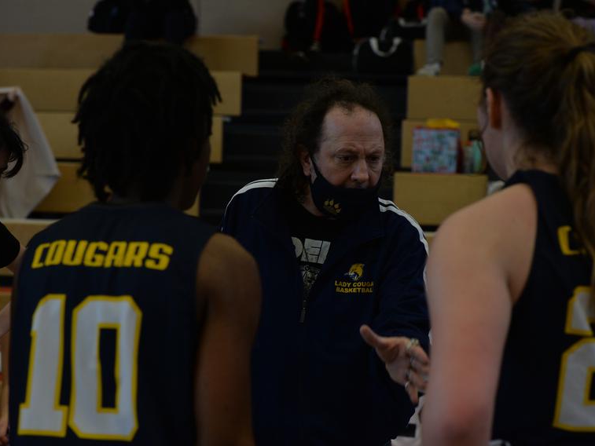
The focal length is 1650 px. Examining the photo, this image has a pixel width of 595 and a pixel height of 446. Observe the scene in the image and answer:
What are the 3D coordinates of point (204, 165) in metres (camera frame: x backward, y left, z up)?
(-2.77, 0.16, 0.10)

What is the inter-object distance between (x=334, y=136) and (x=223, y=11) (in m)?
12.9

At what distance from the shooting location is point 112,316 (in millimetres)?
2499

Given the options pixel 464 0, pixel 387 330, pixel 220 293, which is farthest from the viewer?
pixel 464 0

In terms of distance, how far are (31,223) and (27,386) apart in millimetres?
7612

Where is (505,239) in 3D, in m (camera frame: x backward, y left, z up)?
(-2.35, -0.30, -0.02)

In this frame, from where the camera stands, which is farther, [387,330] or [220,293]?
[387,330]

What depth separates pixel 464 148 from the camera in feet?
38.3

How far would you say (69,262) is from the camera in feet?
8.49

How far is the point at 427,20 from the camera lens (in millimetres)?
14130

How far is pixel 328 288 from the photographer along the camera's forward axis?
13.7 ft

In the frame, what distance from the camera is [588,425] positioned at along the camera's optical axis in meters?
2.47

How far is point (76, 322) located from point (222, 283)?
24cm

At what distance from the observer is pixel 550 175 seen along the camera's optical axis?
98.5 inches

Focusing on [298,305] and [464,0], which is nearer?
[298,305]

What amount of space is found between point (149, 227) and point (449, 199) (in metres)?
8.72

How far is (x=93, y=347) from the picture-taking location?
2.53m

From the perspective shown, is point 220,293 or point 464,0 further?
point 464,0

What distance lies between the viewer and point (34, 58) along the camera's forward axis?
1493 centimetres

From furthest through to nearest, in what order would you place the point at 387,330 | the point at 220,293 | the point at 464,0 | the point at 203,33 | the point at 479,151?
the point at 203,33, the point at 464,0, the point at 479,151, the point at 387,330, the point at 220,293

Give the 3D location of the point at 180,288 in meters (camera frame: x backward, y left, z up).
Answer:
(-2.50, 0.18, -0.10)

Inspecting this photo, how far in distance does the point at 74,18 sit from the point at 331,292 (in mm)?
13607

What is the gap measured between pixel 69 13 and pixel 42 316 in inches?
594
